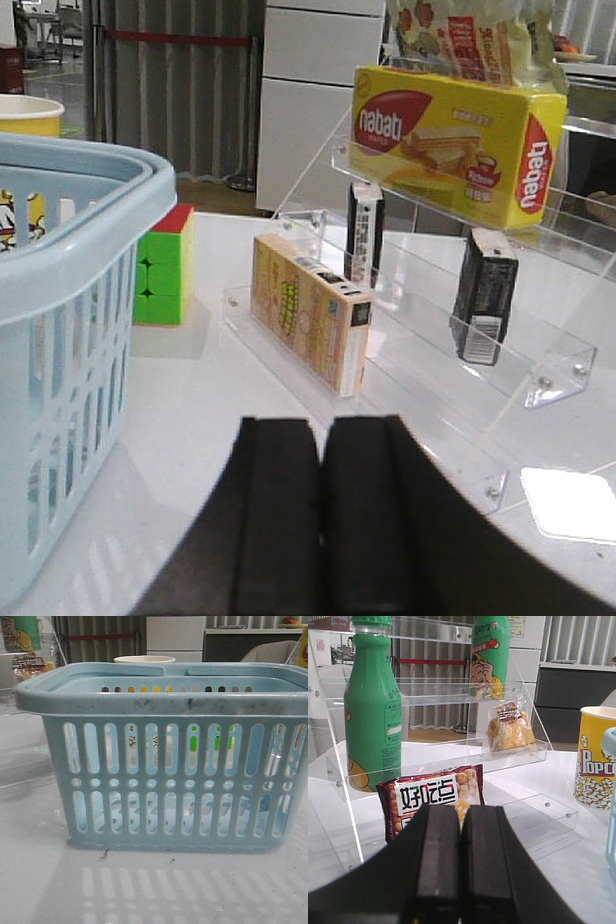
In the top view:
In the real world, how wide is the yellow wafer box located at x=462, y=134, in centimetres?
9.1
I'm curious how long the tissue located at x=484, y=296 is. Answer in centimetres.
8.4
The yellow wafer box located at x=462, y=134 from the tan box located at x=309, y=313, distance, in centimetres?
17.5
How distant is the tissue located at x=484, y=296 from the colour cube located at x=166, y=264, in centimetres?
28.8
